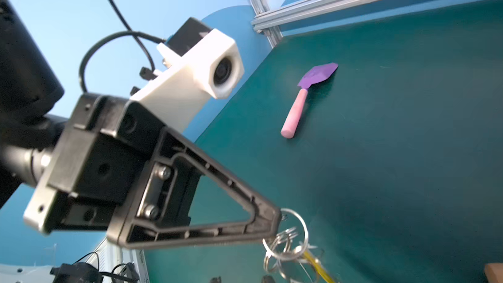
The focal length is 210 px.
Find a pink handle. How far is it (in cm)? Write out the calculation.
Position in the image: (289, 127)
Edges: (285, 137), (303, 88)
Size in pixels = sqrt((303 - 285)^2 + (137 - 88)^2) = 52 px
Actual size: about 10.6 cm
Distance from the camera = focal length * actual size / size in pixels = 210 * 10.6 / 52 = 42.8 cm
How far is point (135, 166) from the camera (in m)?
0.106
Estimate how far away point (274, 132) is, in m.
0.447
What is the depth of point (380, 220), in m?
0.245
